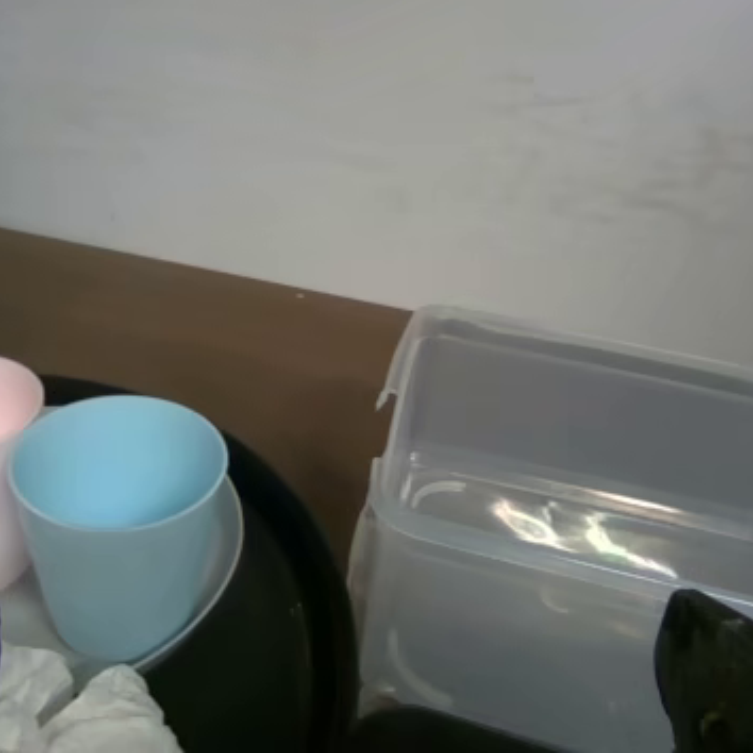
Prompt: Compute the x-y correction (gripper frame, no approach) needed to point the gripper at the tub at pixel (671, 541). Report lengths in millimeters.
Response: 197mm right, 182mm down.

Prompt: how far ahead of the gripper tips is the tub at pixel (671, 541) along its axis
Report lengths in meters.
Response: 0.246m.

